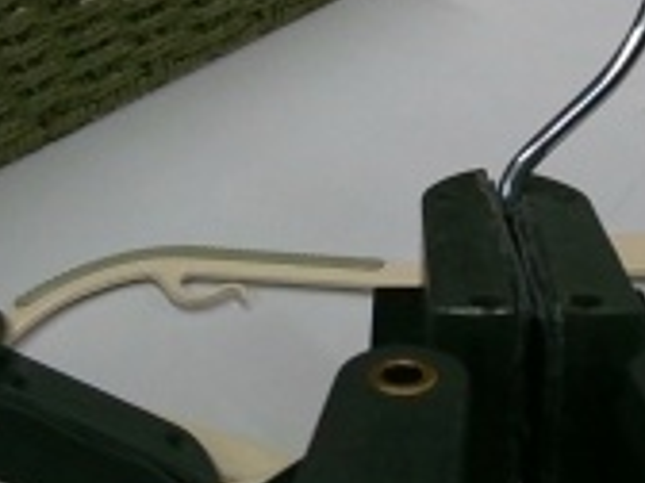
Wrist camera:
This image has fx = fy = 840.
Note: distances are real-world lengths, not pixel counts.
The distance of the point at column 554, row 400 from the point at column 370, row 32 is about 31.8 cm.
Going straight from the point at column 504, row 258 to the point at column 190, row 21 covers 29.4 cm.
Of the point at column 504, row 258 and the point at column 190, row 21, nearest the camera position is the point at column 504, row 258.
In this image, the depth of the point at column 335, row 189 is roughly 30.5 cm.
